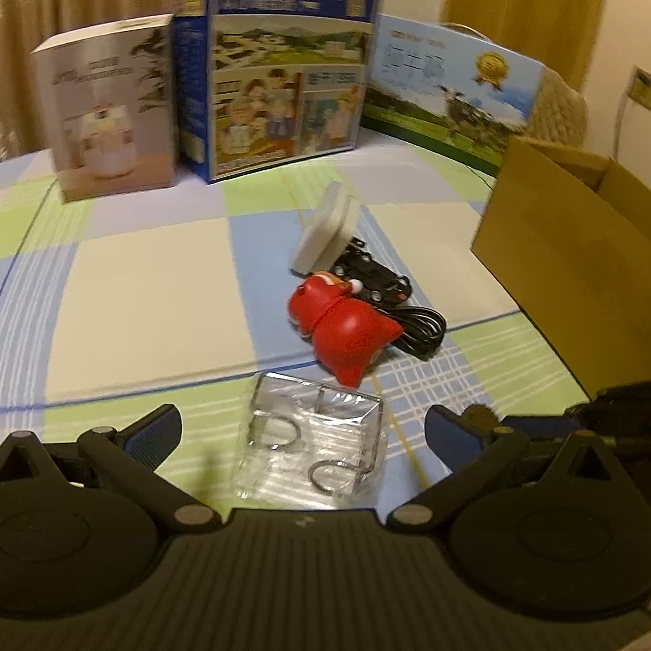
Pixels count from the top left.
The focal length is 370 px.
<question>In image coordinates, is the humidifier box near (103, 80) located right or left of the red cat figurine?</question>
<answer>left</answer>
<question>Hey, quick question: would the red cat figurine be too wide for the gripper if the fingers open to 3.2 centimeters?</question>
<answer>yes</answer>
<question>As seen in the frame, should the humidifier box near (103, 80) be carried up or down to reach the red cat figurine?</question>
<answer>down</answer>
